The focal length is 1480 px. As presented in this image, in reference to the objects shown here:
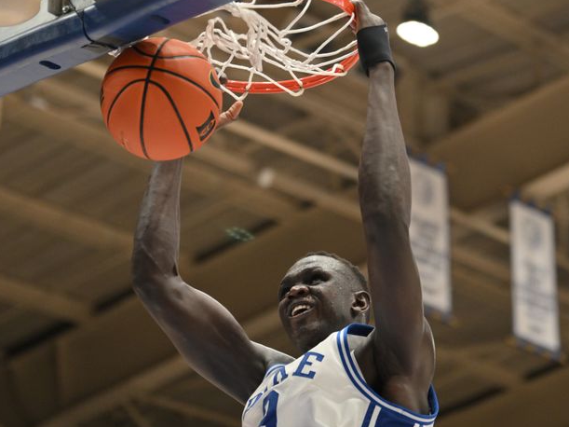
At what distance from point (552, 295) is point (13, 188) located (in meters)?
5.64

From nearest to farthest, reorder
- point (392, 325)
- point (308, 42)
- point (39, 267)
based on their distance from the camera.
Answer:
point (392, 325) < point (308, 42) < point (39, 267)

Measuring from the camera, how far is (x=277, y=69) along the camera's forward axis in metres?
5.99

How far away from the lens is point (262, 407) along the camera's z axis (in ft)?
13.9

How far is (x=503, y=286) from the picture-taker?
17927mm

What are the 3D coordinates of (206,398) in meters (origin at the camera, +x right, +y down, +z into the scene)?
(-1.06, 2.50, 19.99)

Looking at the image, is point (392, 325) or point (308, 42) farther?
point (308, 42)

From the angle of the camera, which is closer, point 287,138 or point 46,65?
point 46,65

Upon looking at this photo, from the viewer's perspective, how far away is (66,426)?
17.5m

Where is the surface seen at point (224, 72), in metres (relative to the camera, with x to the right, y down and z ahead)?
(-0.23, -0.55, 5.76)

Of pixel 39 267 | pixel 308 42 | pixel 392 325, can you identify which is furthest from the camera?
pixel 39 267

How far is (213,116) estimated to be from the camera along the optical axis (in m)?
4.71

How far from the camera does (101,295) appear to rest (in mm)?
17480

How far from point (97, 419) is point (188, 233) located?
4331mm

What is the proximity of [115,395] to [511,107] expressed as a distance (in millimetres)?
5757

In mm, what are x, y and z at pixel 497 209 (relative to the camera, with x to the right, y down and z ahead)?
(2233, -44, 15520)

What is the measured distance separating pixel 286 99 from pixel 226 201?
5.43ft

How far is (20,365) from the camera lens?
59.9 ft

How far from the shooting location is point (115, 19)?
4.50 m

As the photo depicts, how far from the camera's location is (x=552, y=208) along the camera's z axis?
16.8 metres

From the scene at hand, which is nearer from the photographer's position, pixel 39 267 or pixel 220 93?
pixel 220 93

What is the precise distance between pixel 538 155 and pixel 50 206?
5136 millimetres

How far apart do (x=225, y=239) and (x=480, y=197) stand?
328 cm
